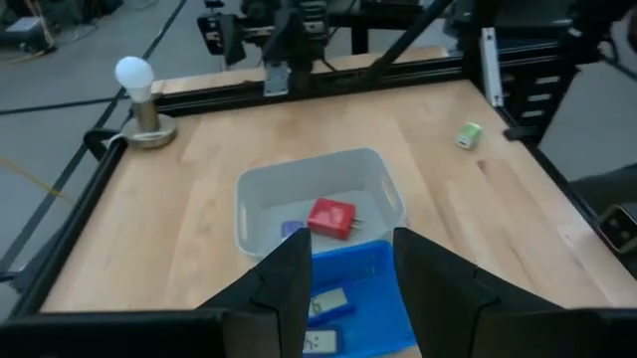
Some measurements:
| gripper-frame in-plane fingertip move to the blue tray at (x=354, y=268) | 0.03 m to the right; 0.17 m down |
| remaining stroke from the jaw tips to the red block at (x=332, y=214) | 0.30 m |
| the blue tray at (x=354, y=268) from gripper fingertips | 0.28 m |
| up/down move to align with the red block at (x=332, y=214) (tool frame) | 0.13 m down |
